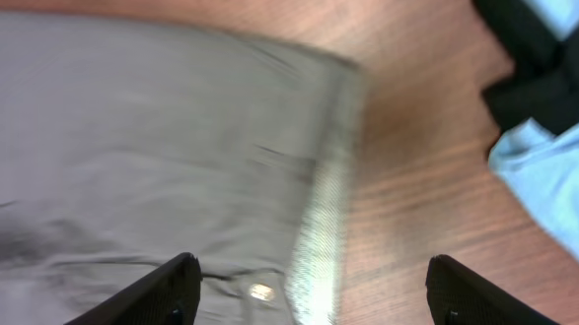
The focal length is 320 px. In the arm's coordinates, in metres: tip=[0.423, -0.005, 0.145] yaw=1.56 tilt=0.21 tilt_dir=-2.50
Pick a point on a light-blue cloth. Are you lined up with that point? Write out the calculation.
Light-blue cloth: at (557, 170)
Going straight down, the gripper lands at: (339, 149)
Error right in the image ~ 0.136 m
Error up in the image ~ -0.003 m
Image right, in the arm's axes = (cos(yaw), sin(yaw)) = (cos(1.56), sin(1.56)) = (0.011, 1.000)
Image up, in the arm's axes = (-sin(yaw), cos(yaw)) = (-1.000, 0.011)
Move = error right * image right + error up * image up = 0.136 * (0.011, 1.000) + (-0.003) * (-1.000, 0.011) = (0.004, 0.136) m
Target = tip + move = (0.423, -0.005) + (0.004, 0.136) = (0.427, 0.131) m
Length of the move = sqrt(0.004**2 + 0.136**2) = 0.136 m
Lined up (within 0.02 m)? 0.136 >= 0.02, so no
